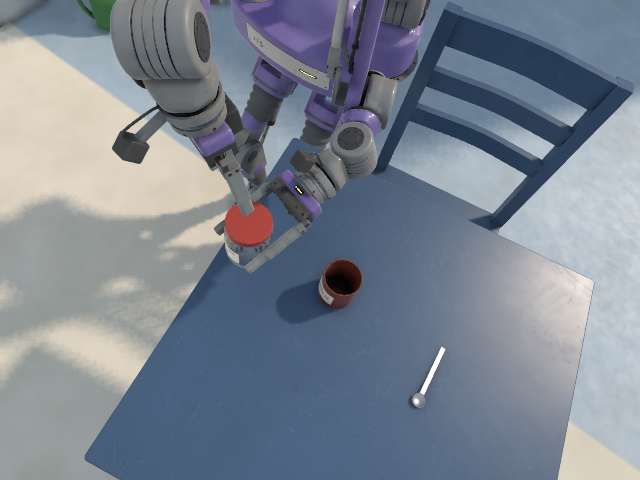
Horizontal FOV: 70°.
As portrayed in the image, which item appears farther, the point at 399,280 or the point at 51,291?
the point at 51,291

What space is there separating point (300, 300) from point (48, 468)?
1.017 meters

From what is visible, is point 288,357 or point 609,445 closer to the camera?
point 288,357

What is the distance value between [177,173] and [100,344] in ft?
2.236

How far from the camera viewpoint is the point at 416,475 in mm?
728

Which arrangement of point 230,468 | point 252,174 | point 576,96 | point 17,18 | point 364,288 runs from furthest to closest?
1. point 17,18
2. point 252,174
3. point 576,96
4. point 364,288
5. point 230,468

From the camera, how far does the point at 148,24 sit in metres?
0.372

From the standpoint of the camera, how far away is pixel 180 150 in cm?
179.6

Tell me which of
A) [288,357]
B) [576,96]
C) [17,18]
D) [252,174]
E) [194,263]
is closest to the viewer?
[288,357]

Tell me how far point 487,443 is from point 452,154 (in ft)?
4.743

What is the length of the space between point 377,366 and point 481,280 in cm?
28.0

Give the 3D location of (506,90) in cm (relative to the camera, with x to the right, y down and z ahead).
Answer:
(90.8, -72.8, 220.3)

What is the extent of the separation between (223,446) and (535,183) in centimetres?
93.7

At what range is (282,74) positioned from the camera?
3.930 feet

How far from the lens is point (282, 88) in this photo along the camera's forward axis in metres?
1.221

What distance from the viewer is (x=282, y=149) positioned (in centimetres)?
186.7

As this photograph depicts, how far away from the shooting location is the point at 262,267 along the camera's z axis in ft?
2.766

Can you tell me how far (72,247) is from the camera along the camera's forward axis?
1.566 meters

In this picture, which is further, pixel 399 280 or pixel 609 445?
pixel 609 445

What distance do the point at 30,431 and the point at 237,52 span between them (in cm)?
166.3

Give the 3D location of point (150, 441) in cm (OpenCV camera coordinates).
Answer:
(-26.0, 31.0, 69.5)

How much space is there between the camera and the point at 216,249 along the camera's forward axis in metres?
1.637

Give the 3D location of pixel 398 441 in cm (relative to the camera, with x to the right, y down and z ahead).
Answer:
(12.9, 33.2, 74.6)
